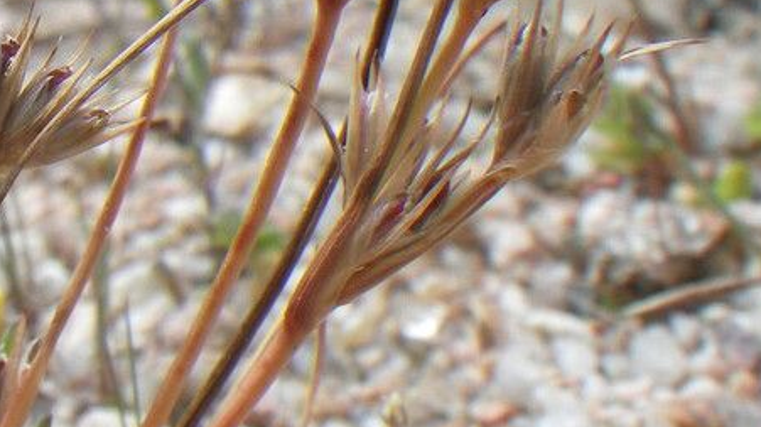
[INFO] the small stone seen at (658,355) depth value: 6.4 inches
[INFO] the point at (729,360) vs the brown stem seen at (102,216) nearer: the brown stem seen at (102,216)
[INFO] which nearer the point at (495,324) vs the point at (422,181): the point at (422,181)
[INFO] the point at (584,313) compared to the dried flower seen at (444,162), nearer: the dried flower seen at (444,162)
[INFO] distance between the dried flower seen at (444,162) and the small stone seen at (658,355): 2.5 inches
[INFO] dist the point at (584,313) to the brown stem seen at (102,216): 2.6 inches
